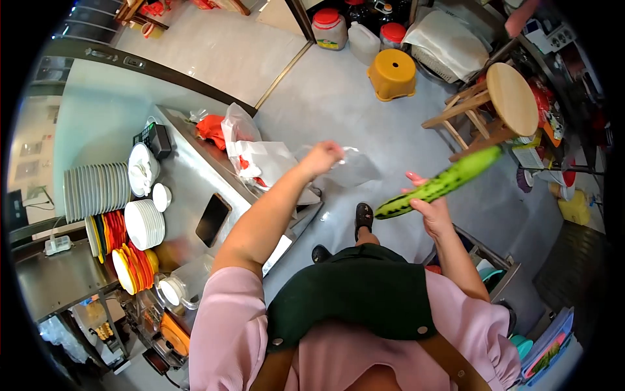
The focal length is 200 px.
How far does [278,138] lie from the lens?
129.4 cm

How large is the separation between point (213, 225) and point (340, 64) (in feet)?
3.96

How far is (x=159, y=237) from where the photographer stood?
56.4 cm

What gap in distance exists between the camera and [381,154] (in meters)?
1.18

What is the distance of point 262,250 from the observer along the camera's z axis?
32.4 cm

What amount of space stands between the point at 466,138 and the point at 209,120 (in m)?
1.47

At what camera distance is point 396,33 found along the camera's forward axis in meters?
0.77

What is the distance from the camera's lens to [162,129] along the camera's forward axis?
547 mm

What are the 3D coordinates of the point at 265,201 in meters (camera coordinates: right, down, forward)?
(-0.087, 0.004, 0.345)

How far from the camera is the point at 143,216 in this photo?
504mm

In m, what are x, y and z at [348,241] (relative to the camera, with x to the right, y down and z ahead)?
(0.219, 0.274, 1.268)

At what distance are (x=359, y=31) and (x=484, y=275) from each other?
1348 mm

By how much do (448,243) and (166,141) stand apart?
2.821 feet

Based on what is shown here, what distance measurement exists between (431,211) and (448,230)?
57 millimetres

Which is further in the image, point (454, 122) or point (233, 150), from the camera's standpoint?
point (454, 122)

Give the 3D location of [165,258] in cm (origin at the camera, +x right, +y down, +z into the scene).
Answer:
(-64.1, 25.2, 65.2)

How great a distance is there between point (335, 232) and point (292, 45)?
4.513 feet

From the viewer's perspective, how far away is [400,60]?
0.83m

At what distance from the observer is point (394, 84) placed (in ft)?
3.10
